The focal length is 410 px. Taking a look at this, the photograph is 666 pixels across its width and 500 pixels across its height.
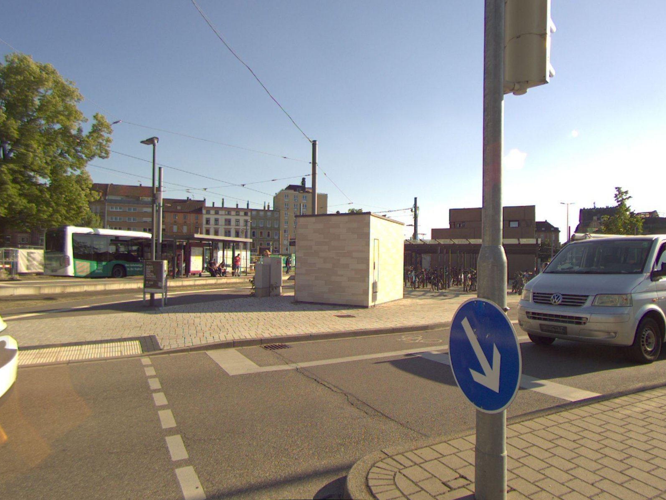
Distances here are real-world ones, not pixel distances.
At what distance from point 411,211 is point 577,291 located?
3138 centimetres

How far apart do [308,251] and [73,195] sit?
121 feet

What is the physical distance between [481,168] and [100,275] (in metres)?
26.7

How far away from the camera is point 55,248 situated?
2365cm

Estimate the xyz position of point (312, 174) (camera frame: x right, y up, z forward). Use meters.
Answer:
(-1.01, 3.54, 20.16)

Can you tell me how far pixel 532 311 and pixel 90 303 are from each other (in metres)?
10.9

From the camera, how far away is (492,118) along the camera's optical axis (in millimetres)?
2352

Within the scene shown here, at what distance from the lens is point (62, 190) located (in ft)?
131

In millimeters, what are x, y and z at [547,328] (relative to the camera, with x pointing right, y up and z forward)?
(3682, -1301, 7100)

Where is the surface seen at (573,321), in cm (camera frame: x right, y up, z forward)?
(380, -109, 656)

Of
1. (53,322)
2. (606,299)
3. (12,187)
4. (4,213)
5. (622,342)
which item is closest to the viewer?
(606,299)

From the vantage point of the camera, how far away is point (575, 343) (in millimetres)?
7223

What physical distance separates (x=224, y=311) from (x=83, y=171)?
4623cm

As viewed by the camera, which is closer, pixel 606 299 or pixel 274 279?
pixel 606 299

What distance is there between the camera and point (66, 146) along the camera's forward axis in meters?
40.7

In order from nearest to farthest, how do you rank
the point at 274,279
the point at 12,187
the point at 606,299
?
the point at 606,299 < the point at 274,279 < the point at 12,187

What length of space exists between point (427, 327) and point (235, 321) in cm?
422

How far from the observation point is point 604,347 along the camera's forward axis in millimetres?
7031

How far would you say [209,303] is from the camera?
11.5m

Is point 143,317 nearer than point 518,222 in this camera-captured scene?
Yes

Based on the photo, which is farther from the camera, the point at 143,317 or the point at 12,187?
the point at 12,187

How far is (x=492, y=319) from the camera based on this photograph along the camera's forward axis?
1046 cm

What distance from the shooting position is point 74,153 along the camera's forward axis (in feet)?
145
